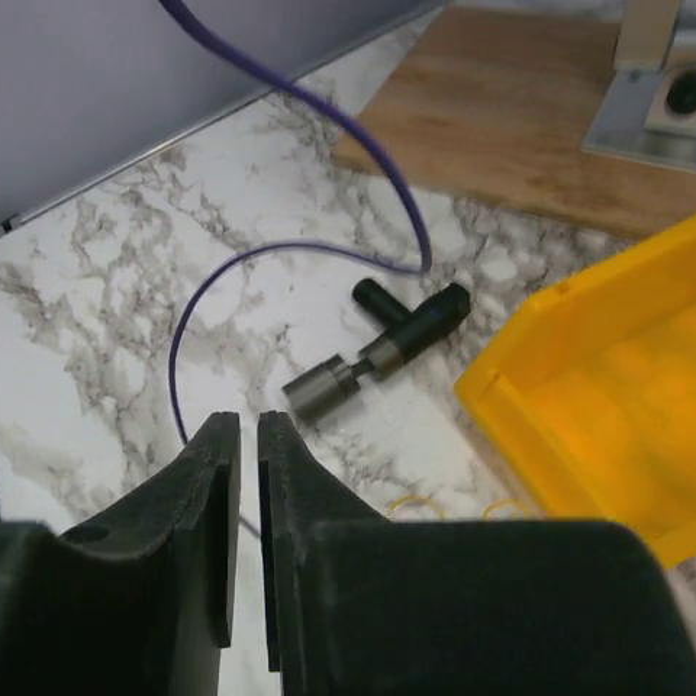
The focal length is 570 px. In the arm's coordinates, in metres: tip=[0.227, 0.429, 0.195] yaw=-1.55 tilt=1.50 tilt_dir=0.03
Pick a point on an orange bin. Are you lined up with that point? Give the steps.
Orange bin: pixel (602, 387)
Where the gripper would land if lowered straight down: (335, 588)
Error right in the picture ≈ 0.157 m
Error up in the picture ≈ 0.093 m
Picture right, in the arm's axes = (cos(yaw), sin(yaw)) = (cos(-1.55), sin(-1.55)) = (0.021, -1.000)
Picture up, in the arm's axes = (-sin(yaw), cos(yaw)) = (1.000, 0.021)
Move = error right × picture right + error up × picture up = 0.157 × (0.021, -1.000) + 0.093 × (1.000, 0.021) = (0.096, -0.155) m
New position = tip + move = (0.227, 0.429) + (0.096, -0.155) = (0.323, 0.274) m
Distance to move = √(0.096² + (-0.155)²) = 0.182 m
Lined up (within 0.02 m)? 0.182 ≥ 0.02, so no
